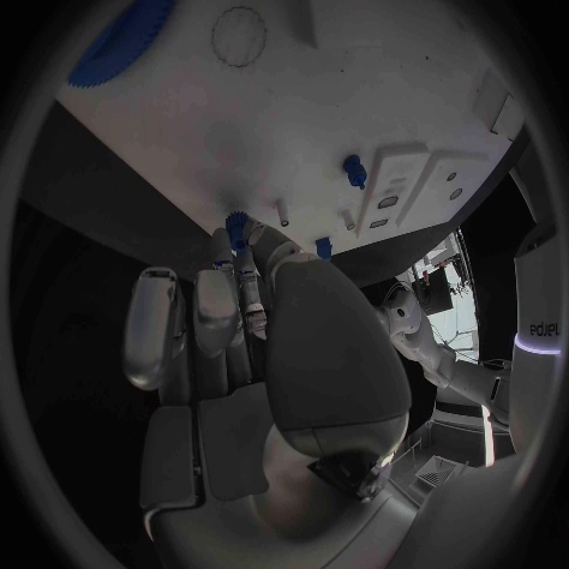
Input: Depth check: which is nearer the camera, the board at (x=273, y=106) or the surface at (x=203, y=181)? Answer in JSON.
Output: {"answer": "board at (x=273, y=106)"}
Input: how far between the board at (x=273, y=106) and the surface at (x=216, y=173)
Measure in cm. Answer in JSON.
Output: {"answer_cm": 5.2}
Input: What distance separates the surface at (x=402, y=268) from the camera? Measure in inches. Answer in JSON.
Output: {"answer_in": 19.2}
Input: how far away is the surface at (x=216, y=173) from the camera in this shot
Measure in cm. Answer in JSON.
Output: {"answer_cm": 9.4}
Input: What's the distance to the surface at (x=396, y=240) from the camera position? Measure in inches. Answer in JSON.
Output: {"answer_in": 10.5}
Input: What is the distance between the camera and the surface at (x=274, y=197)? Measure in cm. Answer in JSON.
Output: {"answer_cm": 12.9}
